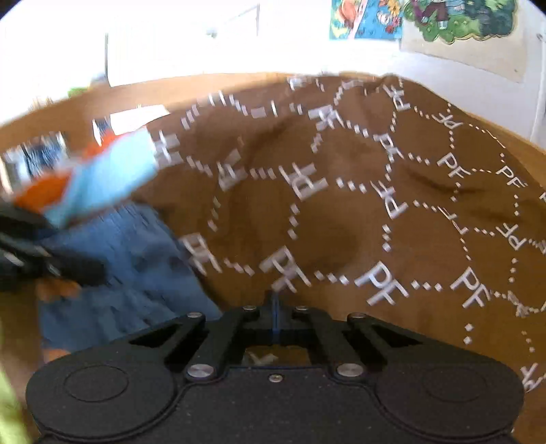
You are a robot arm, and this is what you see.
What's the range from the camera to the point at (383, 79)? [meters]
about 0.245 m

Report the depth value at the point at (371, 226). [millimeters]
about 177 mm

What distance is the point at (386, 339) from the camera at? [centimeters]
about 7.1 cm

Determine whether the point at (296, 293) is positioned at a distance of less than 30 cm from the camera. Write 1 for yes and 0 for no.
1

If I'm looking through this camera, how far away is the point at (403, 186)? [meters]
about 0.196 m

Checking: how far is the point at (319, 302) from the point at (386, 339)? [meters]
about 0.100 m

